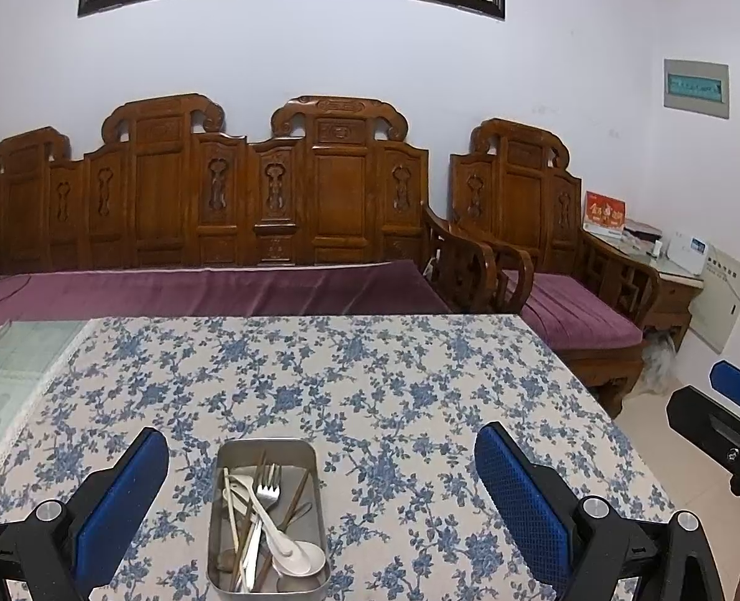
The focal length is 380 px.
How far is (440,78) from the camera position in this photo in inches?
53.83

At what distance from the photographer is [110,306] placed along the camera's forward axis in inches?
40.03

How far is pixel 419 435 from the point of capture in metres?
0.558

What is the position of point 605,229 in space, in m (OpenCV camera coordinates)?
(1.202, -0.370, 1.657)

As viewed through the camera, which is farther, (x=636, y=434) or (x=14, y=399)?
(x=636, y=434)

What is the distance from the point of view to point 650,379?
1536 mm

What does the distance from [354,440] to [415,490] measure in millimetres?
121

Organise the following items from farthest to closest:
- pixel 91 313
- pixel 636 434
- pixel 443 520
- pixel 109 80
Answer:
pixel 636 434, pixel 109 80, pixel 91 313, pixel 443 520

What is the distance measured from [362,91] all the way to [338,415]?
126.0 cm

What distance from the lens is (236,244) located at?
4.543ft

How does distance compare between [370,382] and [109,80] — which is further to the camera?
[109,80]

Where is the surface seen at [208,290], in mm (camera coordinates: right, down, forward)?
(-524, -37, 1167)

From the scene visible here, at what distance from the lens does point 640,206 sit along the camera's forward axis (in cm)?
168.9

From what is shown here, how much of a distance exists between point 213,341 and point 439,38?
1438 mm

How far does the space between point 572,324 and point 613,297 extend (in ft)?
1.539

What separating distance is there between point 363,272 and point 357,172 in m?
0.394

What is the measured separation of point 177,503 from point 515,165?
167.6 cm

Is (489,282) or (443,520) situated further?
(489,282)

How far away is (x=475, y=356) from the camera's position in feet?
2.539

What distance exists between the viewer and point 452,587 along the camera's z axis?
335 millimetres

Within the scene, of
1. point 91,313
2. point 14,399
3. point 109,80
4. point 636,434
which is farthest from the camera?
point 636,434

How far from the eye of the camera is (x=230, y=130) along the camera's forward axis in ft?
4.298

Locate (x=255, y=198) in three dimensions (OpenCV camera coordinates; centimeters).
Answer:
(-42.5, -39.0, 136.7)
